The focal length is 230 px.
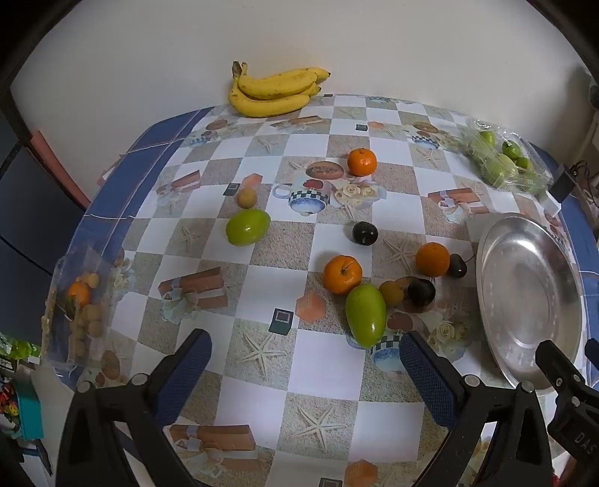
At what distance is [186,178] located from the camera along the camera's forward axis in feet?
1.114

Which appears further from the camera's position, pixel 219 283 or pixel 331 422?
pixel 219 283

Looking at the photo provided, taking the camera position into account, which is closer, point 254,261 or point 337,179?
point 254,261

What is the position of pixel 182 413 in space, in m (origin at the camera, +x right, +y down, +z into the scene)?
(-0.130, 0.160, 0.182)

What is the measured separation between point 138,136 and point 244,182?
0.630 m

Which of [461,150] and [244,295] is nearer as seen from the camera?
[244,295]

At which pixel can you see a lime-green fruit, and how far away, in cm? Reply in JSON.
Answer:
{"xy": [247, 227], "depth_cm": 23.9}

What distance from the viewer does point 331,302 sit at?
225 millimetres

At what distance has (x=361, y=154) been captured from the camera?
270 mm

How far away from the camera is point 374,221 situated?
0.856ft

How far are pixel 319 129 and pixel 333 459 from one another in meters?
0.459

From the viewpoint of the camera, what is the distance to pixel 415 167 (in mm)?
294

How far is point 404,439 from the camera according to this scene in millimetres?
152

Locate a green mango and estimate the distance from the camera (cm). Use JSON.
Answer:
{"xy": [365, 315], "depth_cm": 18.3}

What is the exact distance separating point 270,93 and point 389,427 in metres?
0.543

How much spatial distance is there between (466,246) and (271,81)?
17.86 inches

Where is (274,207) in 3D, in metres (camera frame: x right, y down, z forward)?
(-0.036, -0.071, 0.285)

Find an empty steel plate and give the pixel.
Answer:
[532,300]

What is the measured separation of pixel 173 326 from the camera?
0.229 metres

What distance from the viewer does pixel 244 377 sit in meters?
0.200
